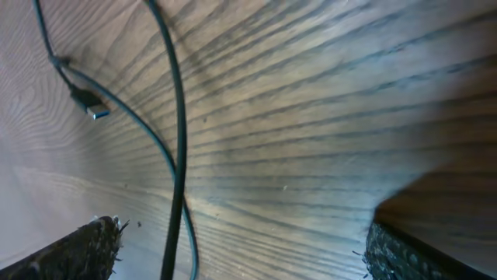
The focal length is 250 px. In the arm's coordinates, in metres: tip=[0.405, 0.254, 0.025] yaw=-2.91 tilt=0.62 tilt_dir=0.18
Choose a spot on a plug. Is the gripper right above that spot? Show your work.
Plug: pixel (88, 101)
Going straight down, the gripper lands at: (286, 191)
Gap right in the picture ≈ -0.177 m
Gap up in the picture ≈ 0.017 m
Picture right, in the arm's axes = (cos(yaw), sin(yaw)) = (cos(-2.91), sin(-2.91)) = (-0.973, -0.230)
Picture up, in the arm's axes = (-sin(yaw), cos(yaw)) = (0.230, -0.973)
Move = gap right · picture right + gap up · picture up = -0.177 · (-0.973, -0.230) + 0.017 · (0.230, -0.973) = (0.176, 0.024) m
New position = tip + move = (0.405, 0.254) + (0.176, 0.024) = (0.581, 0.278) m
Length of the move = √(0.176² + 0.024²) = 0.178 m
Lined up (within 0.02 m)? 0.178 ≥ 0.02, so no
